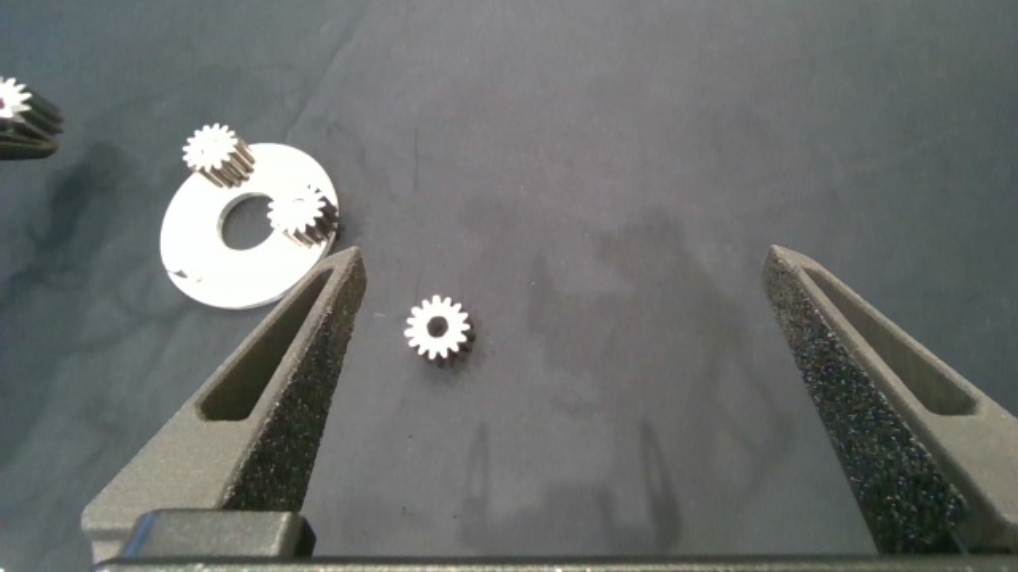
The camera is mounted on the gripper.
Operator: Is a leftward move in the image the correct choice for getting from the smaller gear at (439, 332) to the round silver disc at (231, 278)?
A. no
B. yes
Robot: B. yes
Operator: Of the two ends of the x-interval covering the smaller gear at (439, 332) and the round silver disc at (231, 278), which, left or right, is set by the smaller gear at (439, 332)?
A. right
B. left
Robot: A. right
